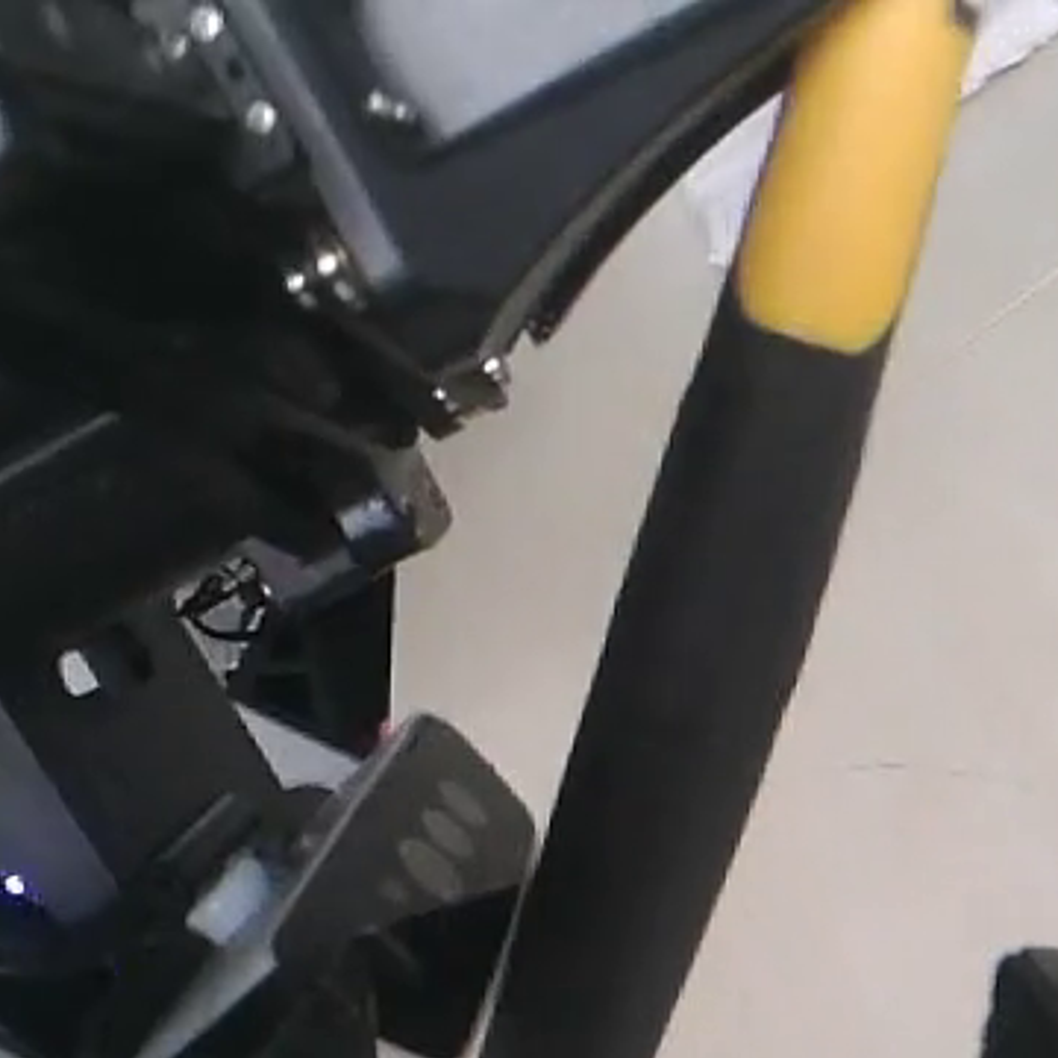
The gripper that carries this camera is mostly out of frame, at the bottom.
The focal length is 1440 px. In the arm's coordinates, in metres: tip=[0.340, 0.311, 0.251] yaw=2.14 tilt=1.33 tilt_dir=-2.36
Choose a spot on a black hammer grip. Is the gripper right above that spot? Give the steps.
Black hammer grip: pixel (680, 762)
Spot straight below the gripper: below the picture
Gap right in the picture ≈ 0.011 m
Gap up in the picture ≈ 0.015 m
Picture right, in the arm's axes = (cos(yaw), sin(yaw)) = (cos(2.14), sin(2.14)) = (-0.539, 0.842)
Picture up, in the arm's axes = (-sin(yaw), cos(yaw)) = (-0.842, -0.539)
Move = gap right * picture right + gap up * picture up = 0.011 * (-0.539, 0.842) + 0.015 * (-0.842, -0.539) = (-0.019, 0.001) m
Goal = tip + move = (0.340, 0.311) + (-0.019, 0.001) = (0.321, 0.312) m
Length of the move = sqrt((-0.019)^2 + 0.001^2) = 0.019 m
Lined up (within 0.02 m)? 0.019 < 0.02, so yes
